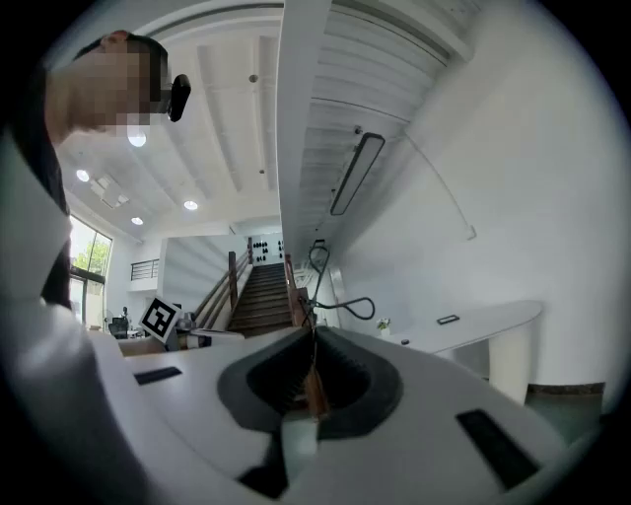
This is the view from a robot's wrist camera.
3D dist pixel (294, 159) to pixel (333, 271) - 3.43 m
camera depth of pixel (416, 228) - 1.44 m
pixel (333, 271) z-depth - 4.29 m
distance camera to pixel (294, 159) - 1.25 m
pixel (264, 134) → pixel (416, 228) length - 4.69 m
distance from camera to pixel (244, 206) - 5.56 m
